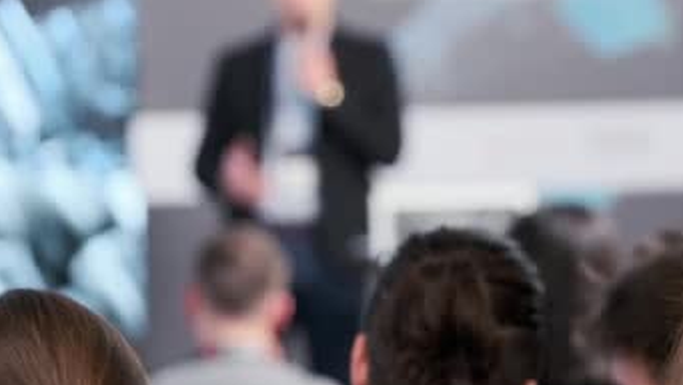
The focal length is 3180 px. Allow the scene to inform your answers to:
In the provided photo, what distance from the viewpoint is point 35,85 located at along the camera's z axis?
420 inches

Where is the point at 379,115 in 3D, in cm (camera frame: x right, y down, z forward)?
(13, -26, 1074)

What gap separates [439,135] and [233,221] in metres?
0.85

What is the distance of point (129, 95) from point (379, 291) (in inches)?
269

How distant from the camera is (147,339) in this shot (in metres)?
10.8

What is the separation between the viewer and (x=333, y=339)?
10.8m

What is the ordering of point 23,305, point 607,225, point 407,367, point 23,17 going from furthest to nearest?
1. point 23,17
2. point 607,225
3. point 407,367
4. point 23,305

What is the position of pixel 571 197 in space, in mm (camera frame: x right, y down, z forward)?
(817, 18, 11283)

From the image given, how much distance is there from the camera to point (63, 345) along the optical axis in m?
2.88

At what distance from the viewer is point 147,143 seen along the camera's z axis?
10830mm

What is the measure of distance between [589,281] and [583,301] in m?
0.04

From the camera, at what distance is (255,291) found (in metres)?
7.82

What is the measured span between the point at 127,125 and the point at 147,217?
0.32m

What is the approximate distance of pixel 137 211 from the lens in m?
10.7

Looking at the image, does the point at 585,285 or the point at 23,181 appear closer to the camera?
the point at 585,285

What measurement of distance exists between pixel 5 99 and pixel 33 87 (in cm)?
11

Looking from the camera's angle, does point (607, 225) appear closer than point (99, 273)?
Yes

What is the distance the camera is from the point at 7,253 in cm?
1056

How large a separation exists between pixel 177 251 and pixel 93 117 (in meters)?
0.55

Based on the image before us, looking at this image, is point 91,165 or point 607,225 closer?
point 607,225

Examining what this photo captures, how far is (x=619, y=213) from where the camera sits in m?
11.4

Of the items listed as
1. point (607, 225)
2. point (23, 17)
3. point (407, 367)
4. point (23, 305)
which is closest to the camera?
point (23, 305)

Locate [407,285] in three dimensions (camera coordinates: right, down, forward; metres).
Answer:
(0.08, 0.11, 3.90)
